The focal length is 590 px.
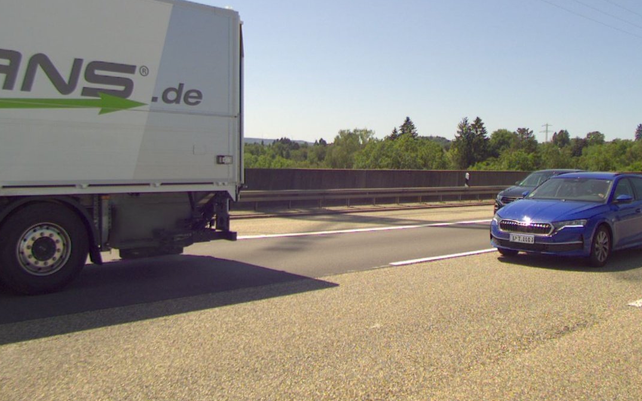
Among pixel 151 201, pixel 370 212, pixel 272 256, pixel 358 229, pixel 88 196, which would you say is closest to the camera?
pixel 88 196

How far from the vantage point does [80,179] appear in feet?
23.2

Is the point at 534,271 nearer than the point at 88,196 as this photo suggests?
No

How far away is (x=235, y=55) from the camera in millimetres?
8428

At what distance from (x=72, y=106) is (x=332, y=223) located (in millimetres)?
9775

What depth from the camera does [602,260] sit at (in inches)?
366

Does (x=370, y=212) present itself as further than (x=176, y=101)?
Yes

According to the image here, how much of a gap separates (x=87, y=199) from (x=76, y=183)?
66 cm

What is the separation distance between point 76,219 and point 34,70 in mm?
2875

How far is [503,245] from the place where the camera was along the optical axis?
969 cm

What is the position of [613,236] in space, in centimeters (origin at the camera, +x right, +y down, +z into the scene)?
(468, 55, 956)

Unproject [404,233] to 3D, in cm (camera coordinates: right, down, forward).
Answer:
(192, 73, 1372)

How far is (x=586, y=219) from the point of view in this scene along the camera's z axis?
9238mm

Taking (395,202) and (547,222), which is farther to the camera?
(395,202)

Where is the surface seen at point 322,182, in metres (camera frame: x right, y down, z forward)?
(0.04, -0.63, 21.47)

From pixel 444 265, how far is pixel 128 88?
207 inches

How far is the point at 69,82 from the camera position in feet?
22.7

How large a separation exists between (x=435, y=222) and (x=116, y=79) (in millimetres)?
11002

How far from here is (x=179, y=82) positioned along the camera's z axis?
7894mm

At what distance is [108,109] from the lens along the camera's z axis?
727 cm

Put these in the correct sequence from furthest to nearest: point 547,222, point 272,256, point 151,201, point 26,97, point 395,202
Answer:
point 395,202, point 272,256, point 547,222, point 151,201, point 26,97

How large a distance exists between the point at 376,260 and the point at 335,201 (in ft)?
40.5

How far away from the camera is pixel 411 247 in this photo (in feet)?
37.2
